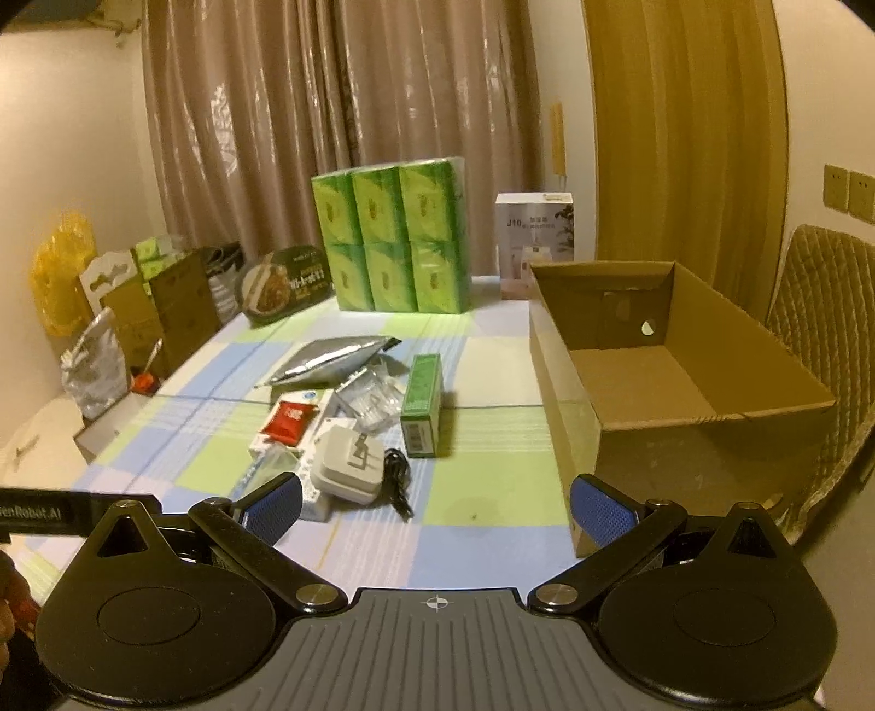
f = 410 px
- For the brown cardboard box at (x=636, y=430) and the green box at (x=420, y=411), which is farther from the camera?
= green box
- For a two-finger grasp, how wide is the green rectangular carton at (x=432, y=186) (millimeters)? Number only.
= 93
